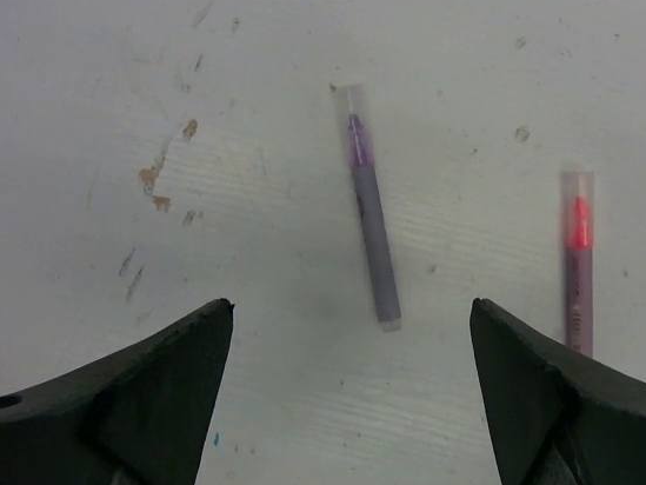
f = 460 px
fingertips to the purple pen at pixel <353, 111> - 4.6 inches.
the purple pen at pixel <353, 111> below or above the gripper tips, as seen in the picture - Above.
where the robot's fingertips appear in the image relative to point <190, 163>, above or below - Below.
